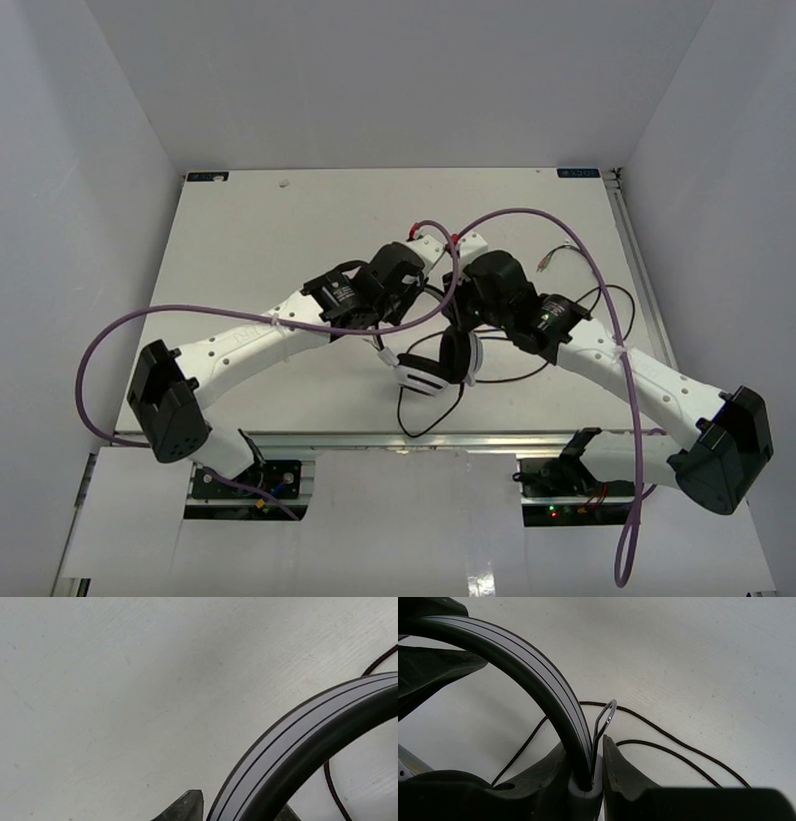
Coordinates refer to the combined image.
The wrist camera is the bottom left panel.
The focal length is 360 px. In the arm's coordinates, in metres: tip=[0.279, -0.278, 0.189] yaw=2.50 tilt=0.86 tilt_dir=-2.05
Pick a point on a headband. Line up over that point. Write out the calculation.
Headband: pixel (325, 729)
Spot straight below the gripper: (231, 800)
Gap right in the picture ≈ 0.036 m
Gap up in the picture ≈ 0.027 m
Picture right, in the arm's axes = (cos(yaw), sin(yaw)) = (cos(2.50), sin(2.50)) = (-0.801, 0.598)
Picture up, in the arm's axes = (-sin(yaw), cos(yaw)) = (-0.598, -0.801)
Move = gap right · picture right + gap up · picture up = 0.036 · (-0.801, 0.598) + 0.027 · (-0.598, -0.801) = (-0.045, 0.000) m
Goal = tip + move = (0.279, -0.278) + (-0.045, 0.000) = (0.234, -0.278) m
Distance to move = √((-0.045)² + 0.000²) = 0.045 m
Lined up before moving (within 0.02 m)? 0.045 ≥ 0.02, so no
